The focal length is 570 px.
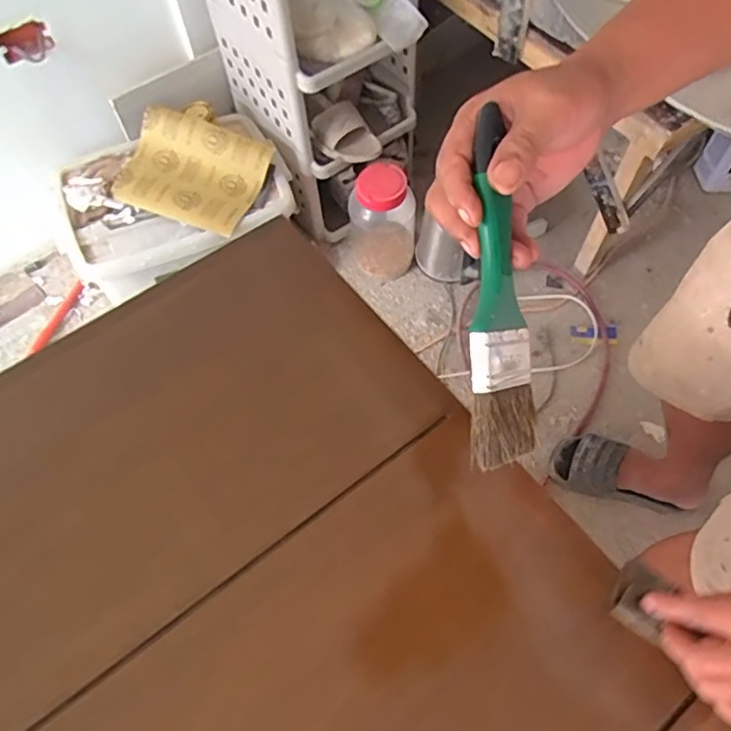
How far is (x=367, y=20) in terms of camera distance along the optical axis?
1108mm

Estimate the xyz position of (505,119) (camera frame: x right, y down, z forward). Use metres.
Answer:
(0.082, -0.143, 0.331)

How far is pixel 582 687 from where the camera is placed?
0.428 meters

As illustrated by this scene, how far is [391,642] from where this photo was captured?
1.491 ft

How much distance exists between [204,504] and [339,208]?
3.331ft

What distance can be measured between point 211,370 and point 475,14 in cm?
100.0

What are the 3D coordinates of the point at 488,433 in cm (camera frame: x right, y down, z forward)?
(7.2, 4.0, 32.7)

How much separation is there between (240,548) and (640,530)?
91.8 cm

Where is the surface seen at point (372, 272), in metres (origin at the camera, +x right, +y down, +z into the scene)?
(0.018, -0.228, 1.397)

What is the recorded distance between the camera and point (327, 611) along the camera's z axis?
0.461m

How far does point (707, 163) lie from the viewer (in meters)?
1.490

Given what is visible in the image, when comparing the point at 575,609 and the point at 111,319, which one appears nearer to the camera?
the point at 575,609

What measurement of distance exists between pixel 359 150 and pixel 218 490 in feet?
3.109

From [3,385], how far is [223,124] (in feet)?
2.927

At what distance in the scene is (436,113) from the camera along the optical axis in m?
1.872

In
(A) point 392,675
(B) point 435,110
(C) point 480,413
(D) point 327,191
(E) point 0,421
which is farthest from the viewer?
(B) point 435,110

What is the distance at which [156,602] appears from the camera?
47.2 cm

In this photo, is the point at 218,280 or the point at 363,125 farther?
the point at 363,125

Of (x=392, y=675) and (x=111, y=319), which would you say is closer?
(x=392, y=675)

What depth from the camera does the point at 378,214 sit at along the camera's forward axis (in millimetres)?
1257

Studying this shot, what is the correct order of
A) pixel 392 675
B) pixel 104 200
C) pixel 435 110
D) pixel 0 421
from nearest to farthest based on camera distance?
pixel 392 675 < pixel 0 421 < pixel 104 200 < pixel 435 110

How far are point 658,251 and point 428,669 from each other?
130.9 centimetres

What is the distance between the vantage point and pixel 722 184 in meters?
1.488
